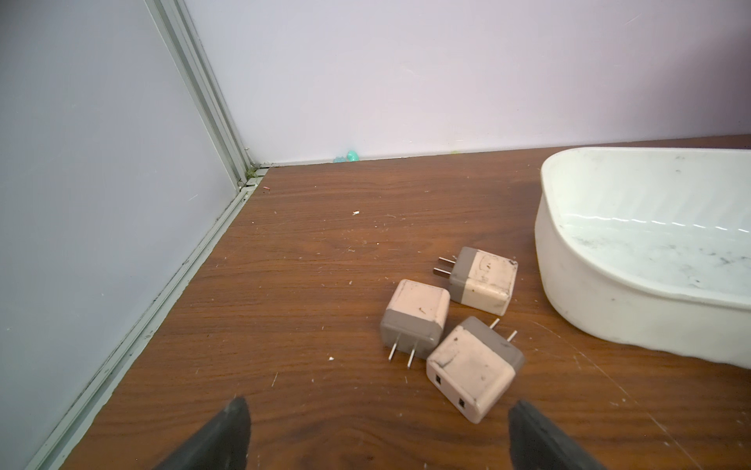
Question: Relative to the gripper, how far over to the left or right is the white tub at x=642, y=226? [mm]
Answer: 253 mm right

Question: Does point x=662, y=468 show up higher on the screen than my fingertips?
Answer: no

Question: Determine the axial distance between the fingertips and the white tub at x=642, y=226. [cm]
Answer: about 16.9 cm

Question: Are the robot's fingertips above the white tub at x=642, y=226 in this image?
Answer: no

